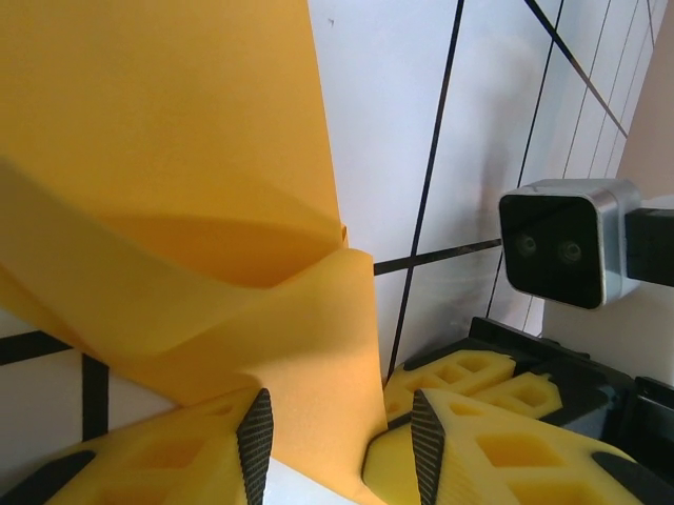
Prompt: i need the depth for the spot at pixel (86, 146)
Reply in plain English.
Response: The depth is 5.6 cm.

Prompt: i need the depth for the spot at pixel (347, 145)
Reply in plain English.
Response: The depth is 9.9 cm.

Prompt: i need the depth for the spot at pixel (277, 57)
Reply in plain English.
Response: The depth is 7.6 cm.

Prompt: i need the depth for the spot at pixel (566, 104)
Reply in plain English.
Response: The depth is 24.2 cm.

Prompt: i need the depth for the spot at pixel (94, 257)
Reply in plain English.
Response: The depth is 6.0 cm.

